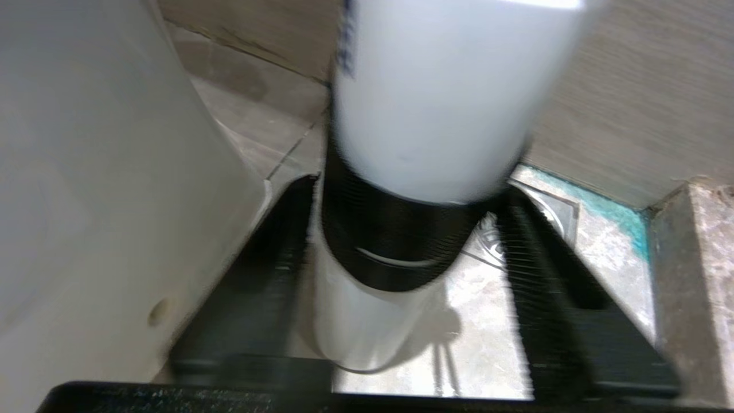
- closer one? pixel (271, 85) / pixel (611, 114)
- Pixel (611, 114)
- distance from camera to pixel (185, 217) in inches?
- 9 inches
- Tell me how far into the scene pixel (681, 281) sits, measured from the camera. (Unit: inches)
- 11 inches
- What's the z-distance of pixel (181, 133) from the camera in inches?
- 8 inches
